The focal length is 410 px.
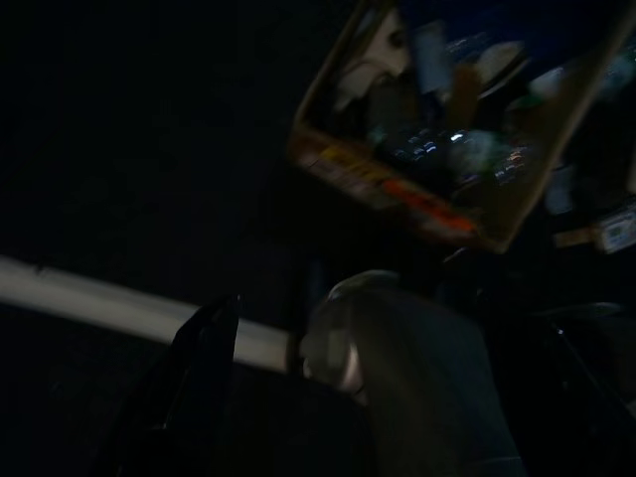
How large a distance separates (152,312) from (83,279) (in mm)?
111

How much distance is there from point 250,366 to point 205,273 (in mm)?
160

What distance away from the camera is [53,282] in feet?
1.939

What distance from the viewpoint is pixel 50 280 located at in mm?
591

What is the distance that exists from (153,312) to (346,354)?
0.394 meters

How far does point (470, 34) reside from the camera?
0.513 m

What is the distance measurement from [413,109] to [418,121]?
19 mm

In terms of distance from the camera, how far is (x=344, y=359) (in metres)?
0.326

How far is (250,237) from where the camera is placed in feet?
2.043

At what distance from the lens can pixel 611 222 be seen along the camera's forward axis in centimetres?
70.3

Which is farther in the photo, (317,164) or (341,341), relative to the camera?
(317,164)

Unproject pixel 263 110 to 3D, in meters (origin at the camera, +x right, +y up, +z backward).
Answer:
(-0.088, 0.193, -0.616)

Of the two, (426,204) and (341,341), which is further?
(426,204)

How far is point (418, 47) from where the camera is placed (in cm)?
51.5

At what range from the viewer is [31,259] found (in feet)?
1.940

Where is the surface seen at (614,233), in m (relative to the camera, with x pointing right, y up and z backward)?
(0.514, 0.007, -0.703)

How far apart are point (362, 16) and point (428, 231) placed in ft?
1.066

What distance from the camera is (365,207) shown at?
2.065ft

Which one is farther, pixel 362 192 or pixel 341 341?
pixel 362 192

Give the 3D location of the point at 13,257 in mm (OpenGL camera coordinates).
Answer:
(-453, -31, -589)

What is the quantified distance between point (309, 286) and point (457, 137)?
30.2 centimetres
